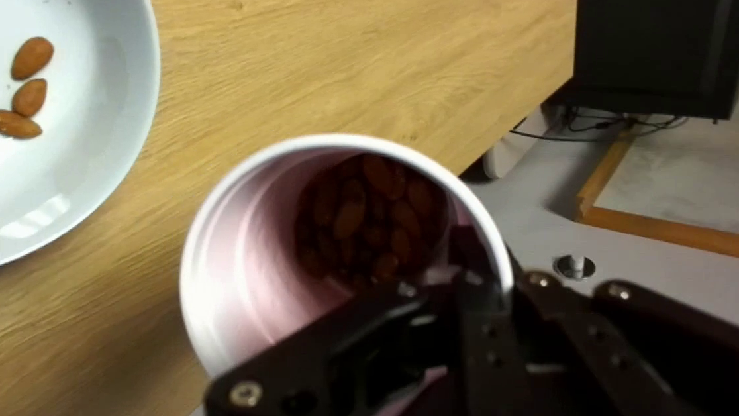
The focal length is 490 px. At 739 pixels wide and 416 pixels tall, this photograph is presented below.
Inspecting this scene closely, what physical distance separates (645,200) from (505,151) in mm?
359

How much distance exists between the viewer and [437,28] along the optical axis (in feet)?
1.727

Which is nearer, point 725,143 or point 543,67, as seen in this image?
point 543,67

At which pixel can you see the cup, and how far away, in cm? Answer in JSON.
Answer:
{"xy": [235, 267], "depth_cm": 16.9}

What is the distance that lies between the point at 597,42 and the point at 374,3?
2.708 ft

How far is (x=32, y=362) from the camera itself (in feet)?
0.919

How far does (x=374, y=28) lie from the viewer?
0.449m

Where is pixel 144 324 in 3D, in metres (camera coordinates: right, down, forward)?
(-0.152, 0.079, 0.329)

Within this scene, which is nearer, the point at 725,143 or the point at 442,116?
the point at 442,116

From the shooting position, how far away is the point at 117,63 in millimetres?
246

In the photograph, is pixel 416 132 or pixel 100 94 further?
pixel 416 132

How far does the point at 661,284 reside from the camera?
94.6cm

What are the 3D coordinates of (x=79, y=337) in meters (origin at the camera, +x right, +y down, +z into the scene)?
(-0.176, 0.079, 0.298)

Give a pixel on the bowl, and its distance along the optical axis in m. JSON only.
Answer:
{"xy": [140, 108], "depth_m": 0.239}

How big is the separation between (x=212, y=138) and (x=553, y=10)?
0.630 m

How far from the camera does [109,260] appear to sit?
0.303m

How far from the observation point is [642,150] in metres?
1.312

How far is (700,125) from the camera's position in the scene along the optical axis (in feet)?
4.499

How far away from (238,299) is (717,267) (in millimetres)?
1081
